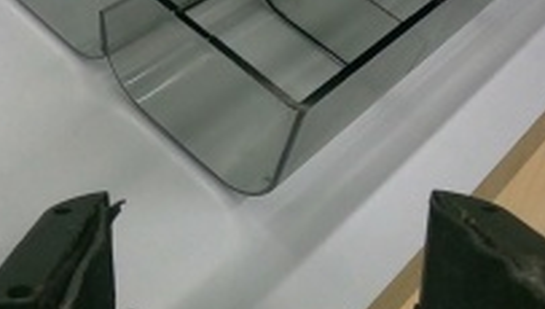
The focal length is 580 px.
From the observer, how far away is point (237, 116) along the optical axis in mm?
128

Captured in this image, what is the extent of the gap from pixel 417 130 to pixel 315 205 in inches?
1.75

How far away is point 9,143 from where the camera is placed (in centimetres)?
14.8

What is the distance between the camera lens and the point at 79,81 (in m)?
0.165

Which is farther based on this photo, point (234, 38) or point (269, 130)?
point (234, 38)

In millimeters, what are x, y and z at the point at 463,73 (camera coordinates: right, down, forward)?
(62, -26, 197)

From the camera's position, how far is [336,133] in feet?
0.508

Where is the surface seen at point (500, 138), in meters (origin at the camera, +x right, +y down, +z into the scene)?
(0.069, -0.005, 0.184)

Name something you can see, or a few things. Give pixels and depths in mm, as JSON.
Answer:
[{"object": "box", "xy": [248, 71], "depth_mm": 117}]

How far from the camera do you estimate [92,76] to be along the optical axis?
167 millimetres

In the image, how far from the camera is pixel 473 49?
20.6 cm

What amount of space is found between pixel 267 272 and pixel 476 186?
0.227ft

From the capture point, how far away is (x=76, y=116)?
0.158m

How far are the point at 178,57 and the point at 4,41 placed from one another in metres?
0.070

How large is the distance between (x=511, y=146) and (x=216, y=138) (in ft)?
0.312

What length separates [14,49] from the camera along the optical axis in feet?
0.549

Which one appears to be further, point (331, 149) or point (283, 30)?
point (283, 30)
